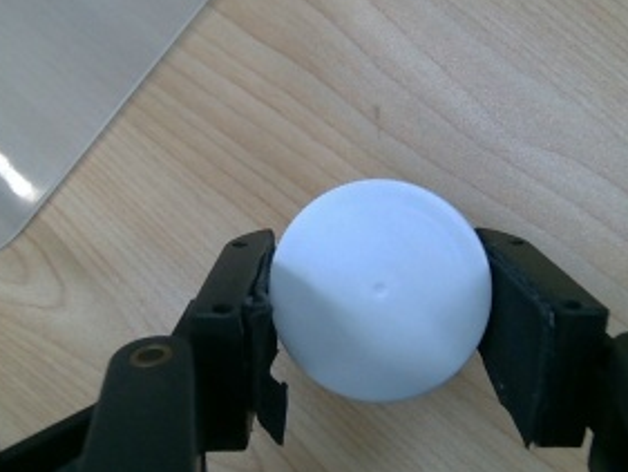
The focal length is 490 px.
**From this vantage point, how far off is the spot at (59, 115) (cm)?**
15

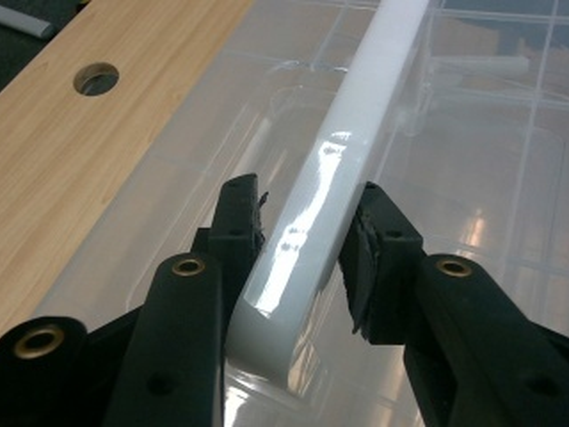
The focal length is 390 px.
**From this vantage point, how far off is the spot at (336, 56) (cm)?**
43

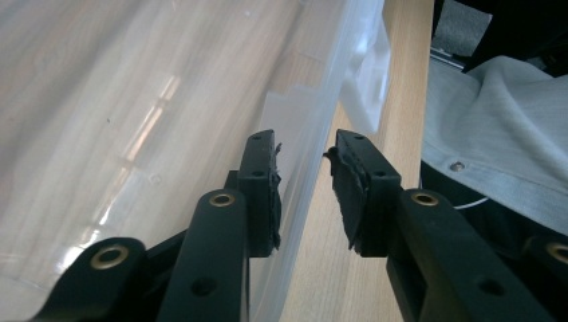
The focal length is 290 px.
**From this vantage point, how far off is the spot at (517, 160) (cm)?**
22

